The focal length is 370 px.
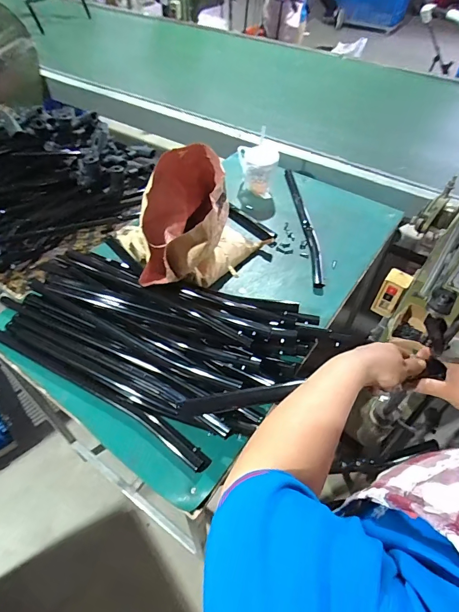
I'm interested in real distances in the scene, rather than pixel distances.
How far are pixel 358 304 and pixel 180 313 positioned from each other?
1.326m

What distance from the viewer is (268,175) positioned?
109.5 cm

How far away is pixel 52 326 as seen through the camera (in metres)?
0.768

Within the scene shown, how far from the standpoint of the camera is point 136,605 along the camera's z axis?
1.119 meters

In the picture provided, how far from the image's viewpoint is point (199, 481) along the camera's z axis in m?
0.613

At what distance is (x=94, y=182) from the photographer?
3.320 feet

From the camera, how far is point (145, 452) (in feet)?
2.098

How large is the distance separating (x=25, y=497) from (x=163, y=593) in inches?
24.53

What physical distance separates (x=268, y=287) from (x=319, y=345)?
0.651 ft

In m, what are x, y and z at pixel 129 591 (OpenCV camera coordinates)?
(-0.306, 0.874, 1.138)

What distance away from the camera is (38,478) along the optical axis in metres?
1.425

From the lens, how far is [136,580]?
116.1 centimetres

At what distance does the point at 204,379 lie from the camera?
0.668 meters

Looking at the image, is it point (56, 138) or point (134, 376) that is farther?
point (56, 138)

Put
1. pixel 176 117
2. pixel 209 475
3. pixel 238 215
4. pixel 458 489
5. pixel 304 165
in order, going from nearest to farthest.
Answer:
1. pixel 458 489
2. pixel 209 475
3. pixel 238 215
4. pixel 304 165
5. pixel 176 117

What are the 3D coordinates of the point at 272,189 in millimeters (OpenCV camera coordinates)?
(132, -359, 1150)

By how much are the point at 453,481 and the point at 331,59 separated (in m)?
2.224

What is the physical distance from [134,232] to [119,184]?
20.2 cm

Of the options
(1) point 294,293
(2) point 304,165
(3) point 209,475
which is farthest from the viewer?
(2) point 304,165

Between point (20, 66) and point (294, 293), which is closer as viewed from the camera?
point (294, 293)

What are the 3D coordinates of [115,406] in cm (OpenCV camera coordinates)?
(-21.1, 18.7, 68.8)

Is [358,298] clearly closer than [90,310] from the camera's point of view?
No

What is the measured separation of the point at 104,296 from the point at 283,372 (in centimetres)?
40.0
